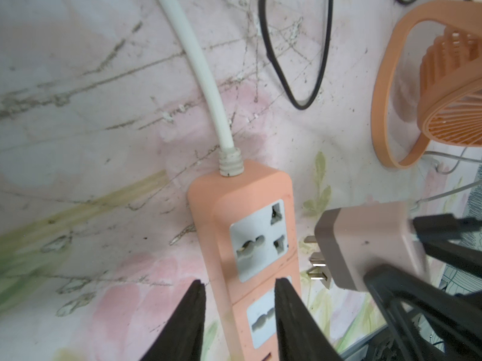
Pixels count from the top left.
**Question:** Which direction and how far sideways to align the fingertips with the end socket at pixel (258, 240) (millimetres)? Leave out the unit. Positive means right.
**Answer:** 10

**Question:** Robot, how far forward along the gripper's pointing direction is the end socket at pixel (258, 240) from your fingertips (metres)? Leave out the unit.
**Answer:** 0.02

